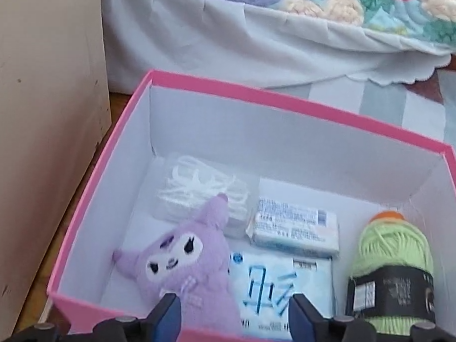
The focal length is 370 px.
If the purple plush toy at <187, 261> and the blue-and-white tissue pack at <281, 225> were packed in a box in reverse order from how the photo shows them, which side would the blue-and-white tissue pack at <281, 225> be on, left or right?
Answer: Left
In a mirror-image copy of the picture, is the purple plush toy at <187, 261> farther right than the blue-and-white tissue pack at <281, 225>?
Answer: Yes
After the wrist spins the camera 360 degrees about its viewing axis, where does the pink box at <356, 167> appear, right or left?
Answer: Right
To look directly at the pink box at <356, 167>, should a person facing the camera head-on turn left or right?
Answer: Left
